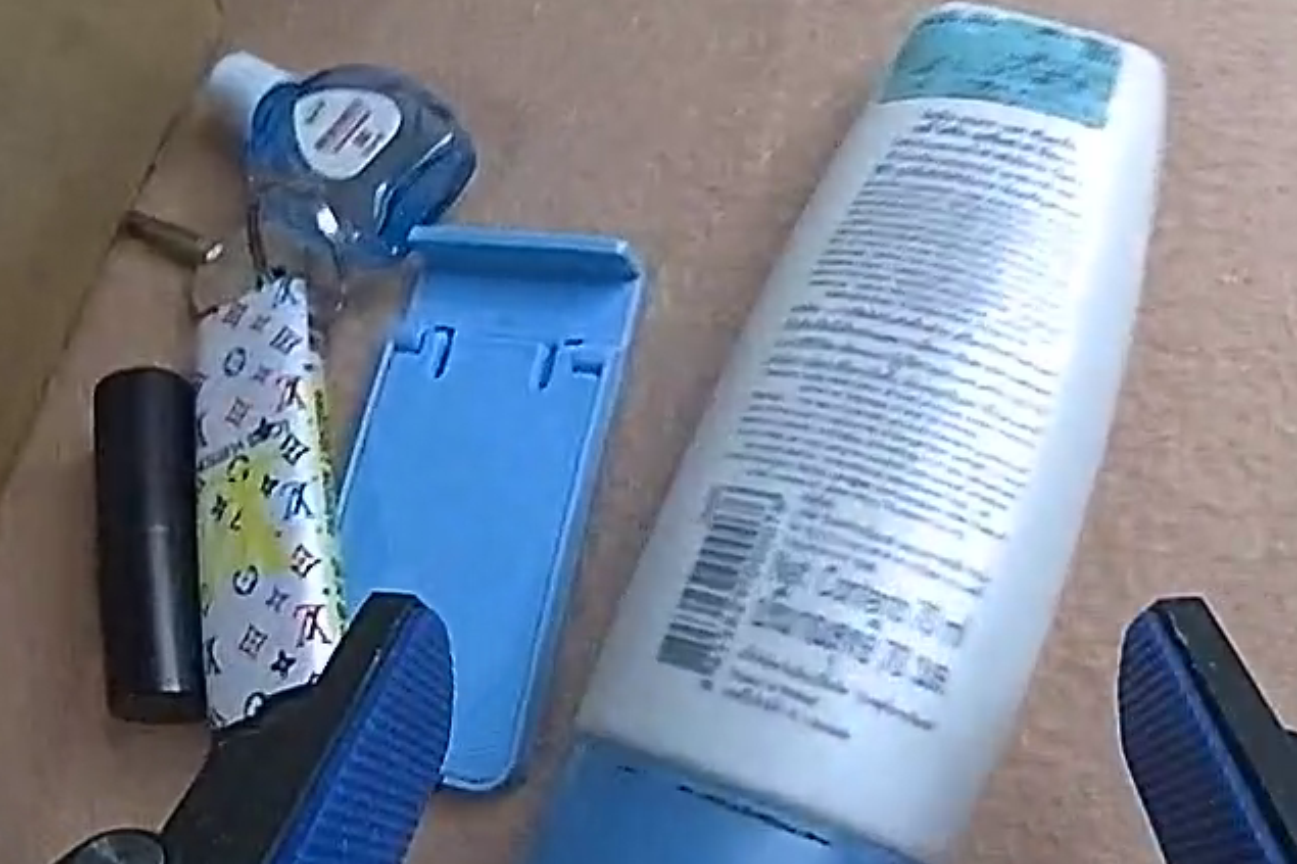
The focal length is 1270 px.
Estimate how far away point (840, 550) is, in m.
0.132
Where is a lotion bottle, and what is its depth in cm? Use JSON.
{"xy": [899, 425], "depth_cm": 13.9}
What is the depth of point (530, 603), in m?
0.159
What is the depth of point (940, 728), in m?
0.124
